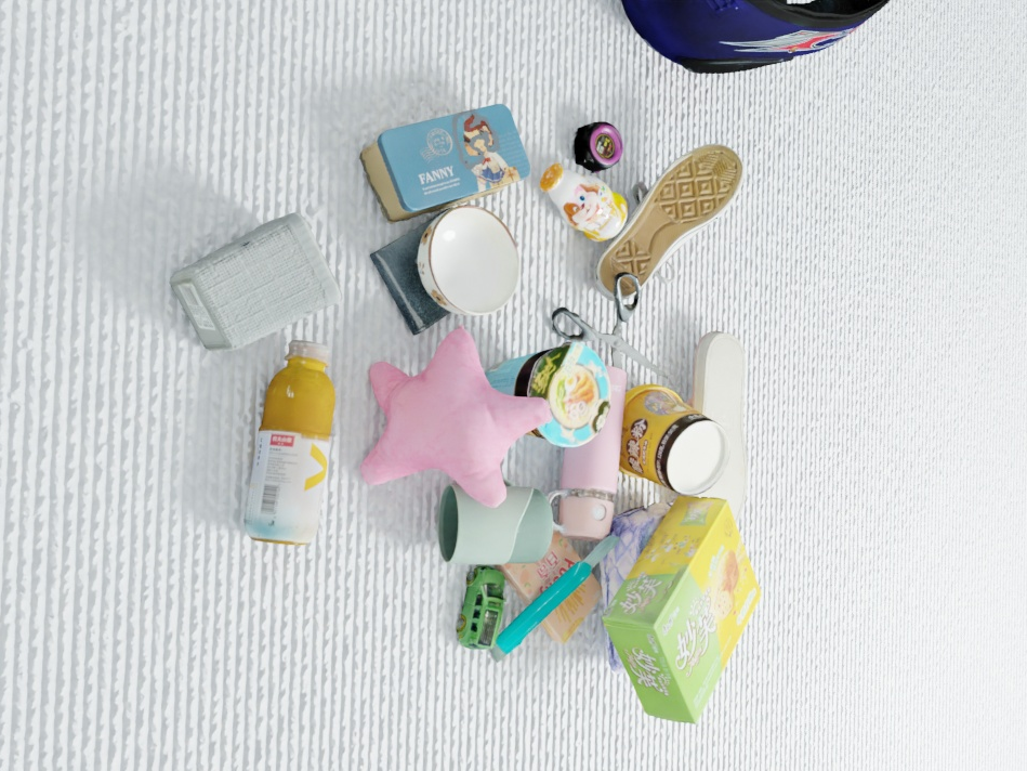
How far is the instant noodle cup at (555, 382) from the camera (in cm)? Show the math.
Edges: (486, 378), (608, 378)
Physical size across the line of sight ≈ 13.2 cm
Size in the image = 608 − 486 = 122 px
Focal length ≈ 990 px
Distance from the camera = focal length × physical size / size in the image = 990 × 13.2 / 122 = 107.1 cm
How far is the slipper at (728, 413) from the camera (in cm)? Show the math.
Edges: (734, 336), (734, 514)
Physical size across the line of sight ≈ 23.2 cm
Size in the image = 514 − 336 = 178 px
Distance from the camera = focal length × physical size / size in the image = 990 × 23.2 / 178 = 129.0 cm
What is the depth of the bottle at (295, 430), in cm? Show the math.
Edges: (312, 342), (277, 543)
Physical size across the line of sight ≈ 19.1 cm
Size in the image = √((312 − 277)² + (543 − 342)²) = 204 px
Distance from the camera = focal length × physical size / size in the image = 990 × 19.1 / 204 = 92.7 cm
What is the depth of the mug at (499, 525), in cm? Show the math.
Edges: (437, 525), (554, 525)
Physical size across the line of sight ≈ 12.4 cm
Size in the image = 554 − 437 = 117 px
Distance from the camera = focal length × physical size / size in the image = 990 × 12.4 / 117 = 104.9 cm
